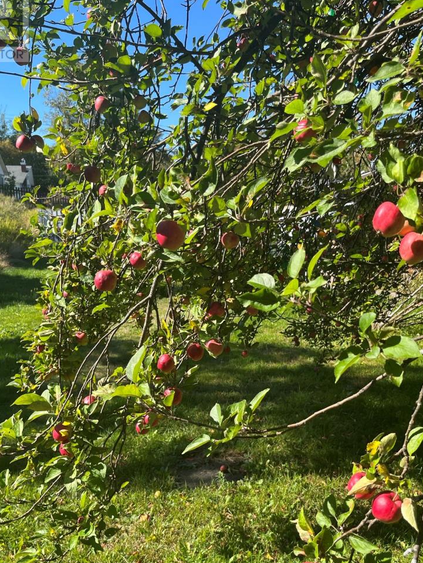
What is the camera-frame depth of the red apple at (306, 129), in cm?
120.8
